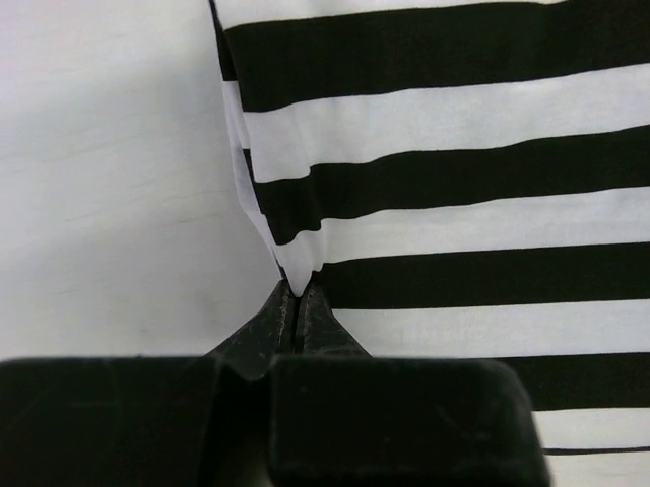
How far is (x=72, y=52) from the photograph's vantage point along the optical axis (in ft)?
0.449

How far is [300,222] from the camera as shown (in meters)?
0.146

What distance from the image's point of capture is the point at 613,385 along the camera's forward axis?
0.171 m

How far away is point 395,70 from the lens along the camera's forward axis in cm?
12.6

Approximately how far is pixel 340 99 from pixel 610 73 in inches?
3.37

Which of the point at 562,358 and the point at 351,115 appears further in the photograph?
the point at 562,358

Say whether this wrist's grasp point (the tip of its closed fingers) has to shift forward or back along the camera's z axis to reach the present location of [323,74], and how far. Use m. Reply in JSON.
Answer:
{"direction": "back", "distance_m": 0.022}

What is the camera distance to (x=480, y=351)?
166 mm

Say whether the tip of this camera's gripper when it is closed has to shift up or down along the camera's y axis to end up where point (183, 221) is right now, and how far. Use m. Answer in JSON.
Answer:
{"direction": "up", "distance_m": 0.027}

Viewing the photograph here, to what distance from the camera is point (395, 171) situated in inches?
5.46

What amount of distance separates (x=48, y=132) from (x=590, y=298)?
0.218 metres

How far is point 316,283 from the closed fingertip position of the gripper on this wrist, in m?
0.008

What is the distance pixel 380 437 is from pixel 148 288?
155 mm

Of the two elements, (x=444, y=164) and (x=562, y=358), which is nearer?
(x=444, y=164)

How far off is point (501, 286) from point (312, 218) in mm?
79

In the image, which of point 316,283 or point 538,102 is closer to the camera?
point 538,102

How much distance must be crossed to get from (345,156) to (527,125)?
6.1 cm

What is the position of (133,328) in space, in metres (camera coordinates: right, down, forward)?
(-0.080, 0.035, 0.173)

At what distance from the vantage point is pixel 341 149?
13.7 centimetres

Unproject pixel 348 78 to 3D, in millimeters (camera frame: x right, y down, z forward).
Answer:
(10, -54, 128)

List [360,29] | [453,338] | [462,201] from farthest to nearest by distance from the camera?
[453,338]
[462,201]
[360,29]

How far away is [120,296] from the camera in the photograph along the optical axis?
0.168 meters

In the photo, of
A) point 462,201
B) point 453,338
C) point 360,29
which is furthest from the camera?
point 453,338

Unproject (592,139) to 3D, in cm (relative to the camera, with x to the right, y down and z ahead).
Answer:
(9.2, -3.6, 13.2)

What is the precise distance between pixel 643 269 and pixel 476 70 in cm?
10.2

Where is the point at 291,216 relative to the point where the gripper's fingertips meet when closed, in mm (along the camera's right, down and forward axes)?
(-4, -28, -4)

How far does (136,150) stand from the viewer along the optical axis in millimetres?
147
